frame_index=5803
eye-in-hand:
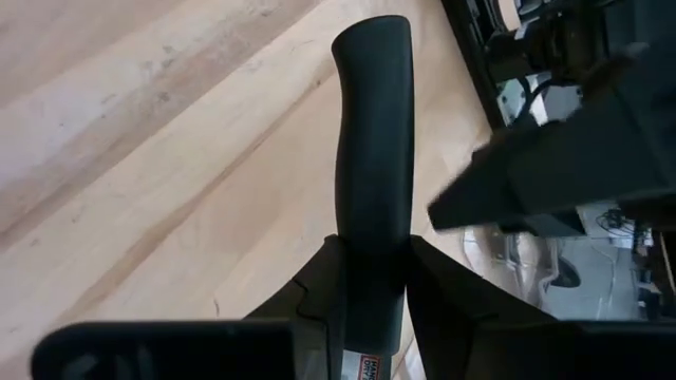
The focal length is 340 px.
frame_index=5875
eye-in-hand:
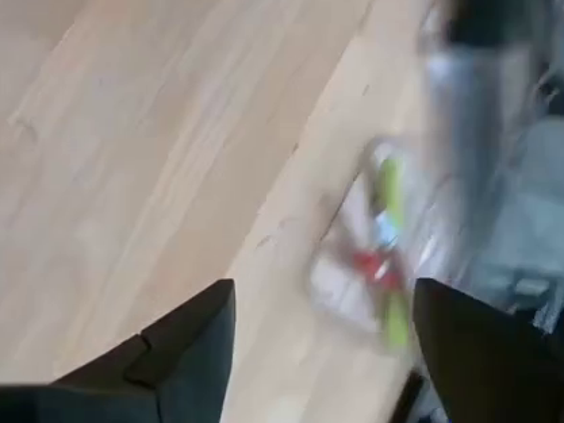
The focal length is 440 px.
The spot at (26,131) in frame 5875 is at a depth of seventeen centimetres.
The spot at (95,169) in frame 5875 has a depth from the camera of twenty centimetres.
